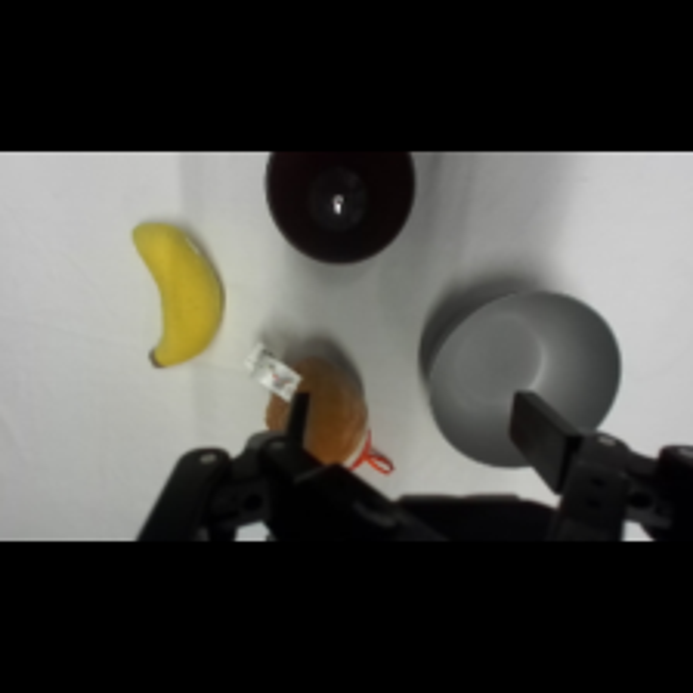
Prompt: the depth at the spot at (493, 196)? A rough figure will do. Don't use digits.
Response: thirty-six centimetres

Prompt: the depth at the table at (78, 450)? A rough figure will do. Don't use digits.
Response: forty-four centimetres

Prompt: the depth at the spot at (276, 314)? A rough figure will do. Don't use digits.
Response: thirty-nine centimetres

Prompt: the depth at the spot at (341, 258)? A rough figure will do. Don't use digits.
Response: twenty-five centimetres

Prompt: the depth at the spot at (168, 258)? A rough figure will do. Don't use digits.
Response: thirty-four centimetres

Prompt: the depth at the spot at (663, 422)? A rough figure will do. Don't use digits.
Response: forty-four centimetres

